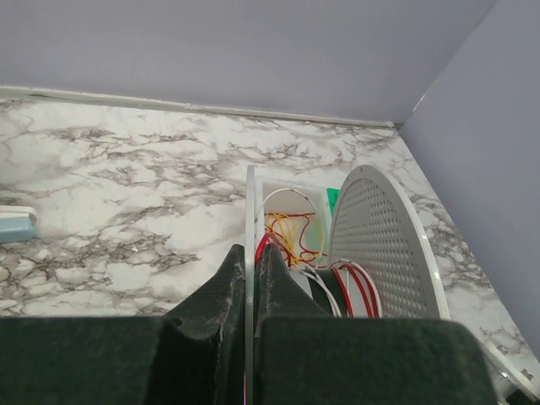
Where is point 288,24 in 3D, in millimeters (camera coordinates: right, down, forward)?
(35, -325, 666)

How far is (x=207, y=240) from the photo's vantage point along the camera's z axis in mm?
562

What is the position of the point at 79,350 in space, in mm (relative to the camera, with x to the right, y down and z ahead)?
(-17, 13, 32)

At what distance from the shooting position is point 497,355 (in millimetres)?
190

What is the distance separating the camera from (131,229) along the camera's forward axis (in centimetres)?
53.4

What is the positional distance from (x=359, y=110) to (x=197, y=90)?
0.393m

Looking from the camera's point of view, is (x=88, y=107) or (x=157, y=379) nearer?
(x=157, y=379)

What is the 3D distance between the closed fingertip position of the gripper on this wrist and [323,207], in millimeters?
438

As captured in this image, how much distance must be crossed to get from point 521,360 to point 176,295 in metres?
0.590

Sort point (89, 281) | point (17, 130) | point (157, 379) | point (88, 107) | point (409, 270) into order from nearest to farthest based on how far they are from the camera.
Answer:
point (157, 379)
point (409, 270)
point (89, 281)
point (17, 130)
point (88, 107)

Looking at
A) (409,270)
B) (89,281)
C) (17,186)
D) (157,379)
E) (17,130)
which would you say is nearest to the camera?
(157,379)

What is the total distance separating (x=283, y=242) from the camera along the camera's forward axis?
1.947 ft

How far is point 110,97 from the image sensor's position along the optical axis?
2.232 ft

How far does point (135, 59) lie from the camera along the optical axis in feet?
2.135

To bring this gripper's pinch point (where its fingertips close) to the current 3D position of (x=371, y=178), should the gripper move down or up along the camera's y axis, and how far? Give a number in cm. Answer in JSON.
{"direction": "up", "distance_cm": 3.3}

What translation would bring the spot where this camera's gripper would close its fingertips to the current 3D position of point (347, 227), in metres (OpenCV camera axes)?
(0.052, -0.005, 0.072)

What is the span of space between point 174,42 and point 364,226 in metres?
0.576

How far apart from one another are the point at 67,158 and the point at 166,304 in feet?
0.945

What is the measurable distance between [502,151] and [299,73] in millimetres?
441

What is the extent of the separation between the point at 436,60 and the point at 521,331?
1.953ft

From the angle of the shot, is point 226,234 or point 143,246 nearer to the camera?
point 143,246

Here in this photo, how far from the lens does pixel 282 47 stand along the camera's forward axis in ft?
2.302

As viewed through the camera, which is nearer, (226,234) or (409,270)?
(409,270)

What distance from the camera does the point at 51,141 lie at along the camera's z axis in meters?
0.586

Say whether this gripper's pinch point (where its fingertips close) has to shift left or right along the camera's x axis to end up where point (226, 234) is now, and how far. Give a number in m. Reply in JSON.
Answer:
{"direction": "left", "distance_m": 0.063}

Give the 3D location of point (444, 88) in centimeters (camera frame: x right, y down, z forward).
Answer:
(41.1, -26.9, 85.3)

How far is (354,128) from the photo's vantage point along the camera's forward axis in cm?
88.1
